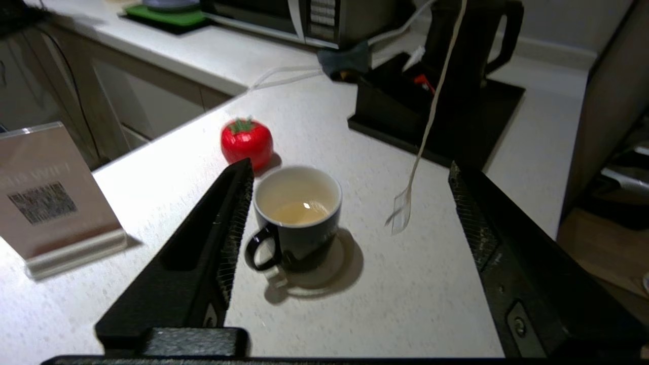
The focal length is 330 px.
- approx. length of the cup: 120 mm
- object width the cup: 83 mm
